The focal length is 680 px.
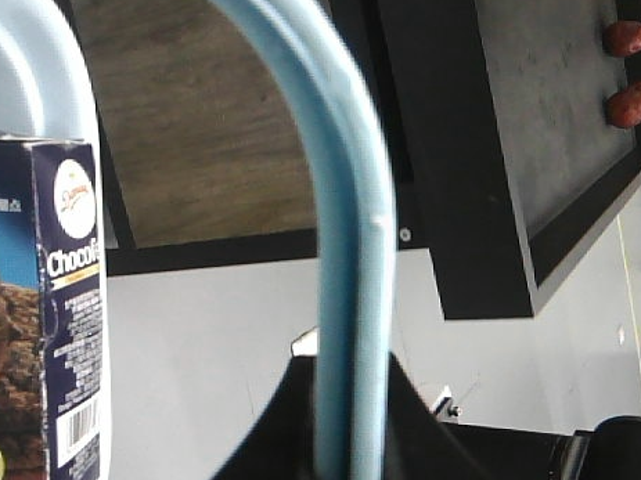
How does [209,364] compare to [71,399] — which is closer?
[71,399]

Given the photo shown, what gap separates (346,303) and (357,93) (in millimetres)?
25

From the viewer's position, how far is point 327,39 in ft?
0.26

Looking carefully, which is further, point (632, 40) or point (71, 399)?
point (632, 40)

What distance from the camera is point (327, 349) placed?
87 mm

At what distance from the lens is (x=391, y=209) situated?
82mm

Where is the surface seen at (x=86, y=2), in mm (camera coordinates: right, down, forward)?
(-355, -362, 1053)

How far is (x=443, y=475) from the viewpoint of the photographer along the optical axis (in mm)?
80

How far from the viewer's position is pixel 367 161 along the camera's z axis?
0.08m

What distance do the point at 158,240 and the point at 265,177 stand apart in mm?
252

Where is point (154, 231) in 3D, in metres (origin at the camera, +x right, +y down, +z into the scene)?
(-0.263, -0.013, 1.097)

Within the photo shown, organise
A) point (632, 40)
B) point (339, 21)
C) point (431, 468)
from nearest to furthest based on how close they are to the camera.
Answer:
1. point (431, 468)
2. point (339, 21)
3. point (632, 40)

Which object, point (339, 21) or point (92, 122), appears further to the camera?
point (339, 21)

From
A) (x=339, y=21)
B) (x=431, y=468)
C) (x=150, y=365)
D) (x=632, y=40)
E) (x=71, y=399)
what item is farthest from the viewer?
(x=632, y=40)

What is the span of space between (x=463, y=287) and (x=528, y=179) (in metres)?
0.26

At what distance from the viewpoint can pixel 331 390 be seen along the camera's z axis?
8.7 cm

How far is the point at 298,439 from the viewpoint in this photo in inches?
3.47

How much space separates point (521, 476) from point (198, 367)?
0.91 meters

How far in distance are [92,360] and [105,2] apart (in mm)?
924

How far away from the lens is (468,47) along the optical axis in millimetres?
696

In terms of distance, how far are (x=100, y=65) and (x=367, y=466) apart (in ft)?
3.56

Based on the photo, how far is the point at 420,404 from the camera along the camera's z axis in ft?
0.32

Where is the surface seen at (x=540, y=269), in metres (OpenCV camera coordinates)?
(0.267, 0.035, 0.825)
